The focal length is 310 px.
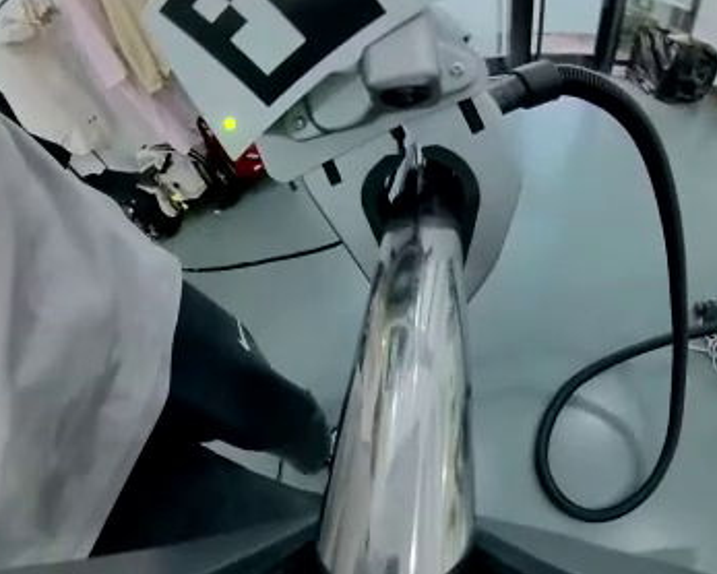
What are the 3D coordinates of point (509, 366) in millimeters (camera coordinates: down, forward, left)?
(235, 881, -472)

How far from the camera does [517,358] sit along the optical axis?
2.917 feet

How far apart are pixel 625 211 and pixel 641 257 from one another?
0.273m

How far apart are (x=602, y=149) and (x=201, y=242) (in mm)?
2259

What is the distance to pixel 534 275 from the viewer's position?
3.442ft

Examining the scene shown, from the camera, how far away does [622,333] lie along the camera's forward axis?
32.86 inches

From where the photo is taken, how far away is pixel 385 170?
0.148 m

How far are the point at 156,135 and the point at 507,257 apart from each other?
66.91 inches

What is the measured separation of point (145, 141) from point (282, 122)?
1.905 metres

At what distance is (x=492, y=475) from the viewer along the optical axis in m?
0.704

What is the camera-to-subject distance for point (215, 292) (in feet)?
4.690

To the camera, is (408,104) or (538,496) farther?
(538,496)

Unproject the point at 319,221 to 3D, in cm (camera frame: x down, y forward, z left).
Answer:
(-31.1, 152.4, 18.7)

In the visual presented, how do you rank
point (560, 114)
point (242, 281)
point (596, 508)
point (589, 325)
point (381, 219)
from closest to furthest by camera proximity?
point (381, 219) < point (596, 508) < point (589, 325) < point (242, 281) < point (560, 114)

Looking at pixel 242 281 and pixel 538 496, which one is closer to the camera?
pixel 538 496

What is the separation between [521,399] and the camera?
0.810 metres

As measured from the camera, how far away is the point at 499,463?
719 millimetres
